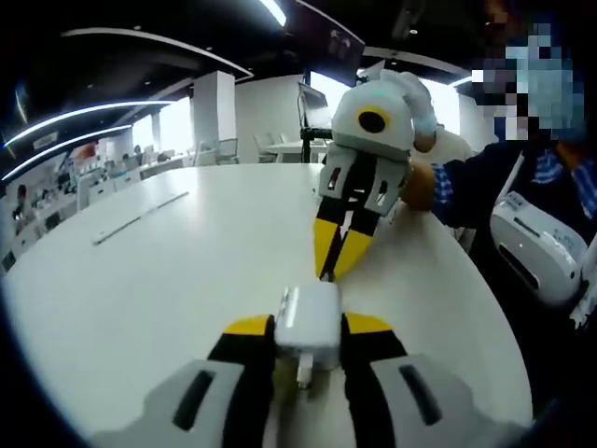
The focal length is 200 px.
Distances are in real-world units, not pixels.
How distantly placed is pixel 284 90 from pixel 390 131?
549.7 centimetres

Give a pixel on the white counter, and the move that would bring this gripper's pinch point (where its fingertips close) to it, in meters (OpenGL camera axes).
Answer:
[140,280], offset (-0.177, -0.012, -0.030)

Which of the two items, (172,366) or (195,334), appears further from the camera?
(195,334)

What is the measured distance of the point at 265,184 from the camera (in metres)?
0.497

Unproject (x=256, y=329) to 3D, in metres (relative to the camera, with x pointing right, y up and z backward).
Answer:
(-0.024, -0.054, -0.089)

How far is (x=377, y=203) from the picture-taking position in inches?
6.43

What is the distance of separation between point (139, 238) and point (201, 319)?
0.725 feet

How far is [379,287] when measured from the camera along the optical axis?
160mm

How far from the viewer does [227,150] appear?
133.77 inches

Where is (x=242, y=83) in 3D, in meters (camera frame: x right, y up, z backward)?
(-1.733, 4.000, -4.420)

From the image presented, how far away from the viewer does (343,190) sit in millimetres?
174

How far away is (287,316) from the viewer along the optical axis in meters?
0.098

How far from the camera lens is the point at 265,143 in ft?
9.249

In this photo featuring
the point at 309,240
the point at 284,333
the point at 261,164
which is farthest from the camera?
the point at 261,164

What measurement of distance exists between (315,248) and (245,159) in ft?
18.226

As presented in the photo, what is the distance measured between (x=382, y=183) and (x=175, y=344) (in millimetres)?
218

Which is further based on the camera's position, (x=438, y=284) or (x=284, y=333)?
(x=438, y=284)

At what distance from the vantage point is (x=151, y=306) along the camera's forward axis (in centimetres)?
12.7
